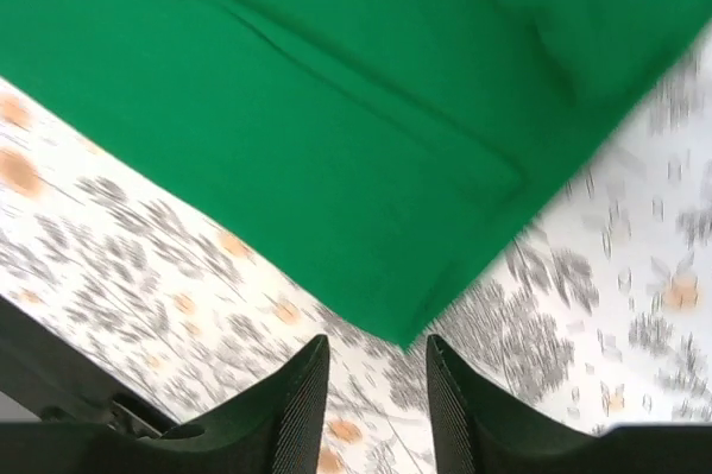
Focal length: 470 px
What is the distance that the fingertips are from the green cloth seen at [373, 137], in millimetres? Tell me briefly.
My estimate: 94 mm.

